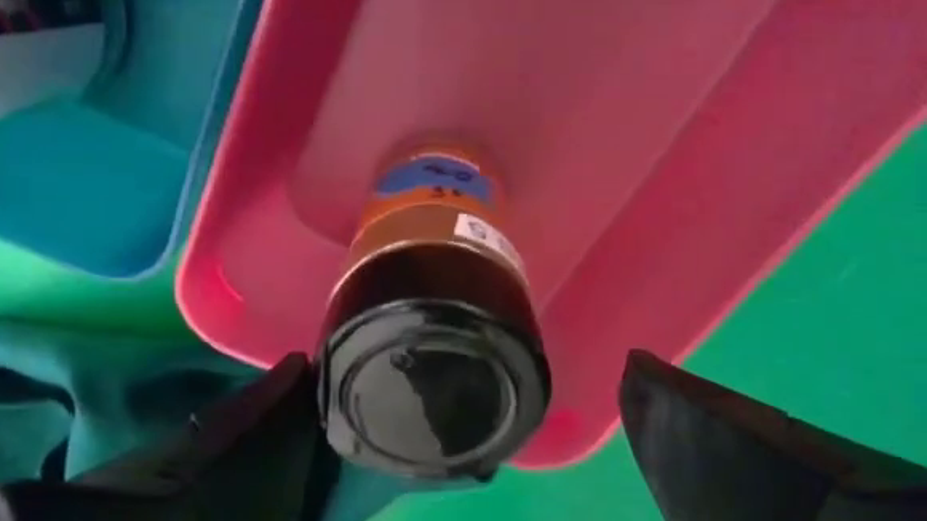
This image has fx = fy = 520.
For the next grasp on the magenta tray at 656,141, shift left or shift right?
right
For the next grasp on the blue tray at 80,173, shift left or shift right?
left
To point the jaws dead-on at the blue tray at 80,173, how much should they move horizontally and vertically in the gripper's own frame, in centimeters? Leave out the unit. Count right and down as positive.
-10.6, -3.7
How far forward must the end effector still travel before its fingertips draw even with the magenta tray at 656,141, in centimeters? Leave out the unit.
8.0
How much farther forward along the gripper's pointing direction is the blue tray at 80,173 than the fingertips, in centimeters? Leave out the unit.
5.1
